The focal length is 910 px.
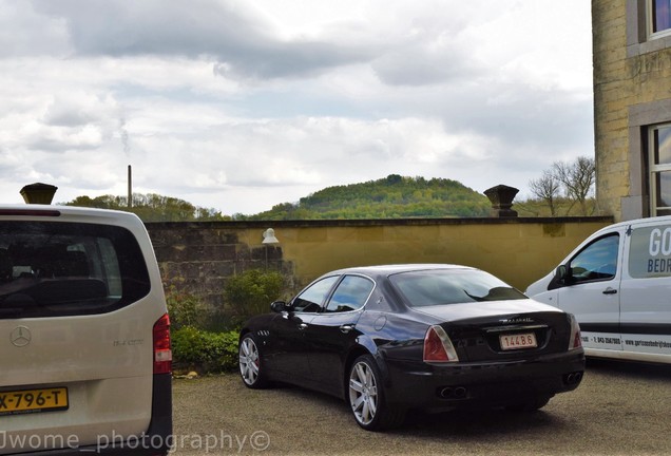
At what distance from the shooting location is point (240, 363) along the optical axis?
10.5 metres

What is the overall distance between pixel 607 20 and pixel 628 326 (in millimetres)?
9921

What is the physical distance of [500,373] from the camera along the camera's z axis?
23.4 feet

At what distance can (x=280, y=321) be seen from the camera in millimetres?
9578

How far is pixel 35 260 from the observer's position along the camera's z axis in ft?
16.5

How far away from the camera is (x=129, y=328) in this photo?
17.0 feet

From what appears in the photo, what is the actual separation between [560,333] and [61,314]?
14.0 ft

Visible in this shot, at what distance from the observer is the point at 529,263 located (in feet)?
58.1

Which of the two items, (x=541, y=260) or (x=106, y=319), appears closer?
(x=106, y=319)

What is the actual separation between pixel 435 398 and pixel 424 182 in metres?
27.8

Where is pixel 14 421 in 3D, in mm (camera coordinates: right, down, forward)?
(-1722, 1037, 4871)

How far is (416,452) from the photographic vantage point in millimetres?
6754

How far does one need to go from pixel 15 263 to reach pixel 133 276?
0.66m

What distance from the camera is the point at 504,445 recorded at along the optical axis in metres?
6.91

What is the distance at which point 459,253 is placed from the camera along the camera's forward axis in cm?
1709

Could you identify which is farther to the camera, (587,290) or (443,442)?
(587,290)

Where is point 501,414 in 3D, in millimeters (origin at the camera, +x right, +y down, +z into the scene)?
(1500, 1680, 8203)

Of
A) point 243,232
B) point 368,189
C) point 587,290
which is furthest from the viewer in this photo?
point 368,189

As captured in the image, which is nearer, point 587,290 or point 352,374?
point 352,374

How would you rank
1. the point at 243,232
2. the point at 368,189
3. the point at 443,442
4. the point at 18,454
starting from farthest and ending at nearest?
1. the point at 368,189
2. the point at 243,232
3. the point at 443,442
4. the point at 18,454

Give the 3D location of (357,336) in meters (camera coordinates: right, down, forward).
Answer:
(0.19, 0.94, 7.88)

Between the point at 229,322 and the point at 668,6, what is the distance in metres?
10.00

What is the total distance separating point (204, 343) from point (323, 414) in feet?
12.3
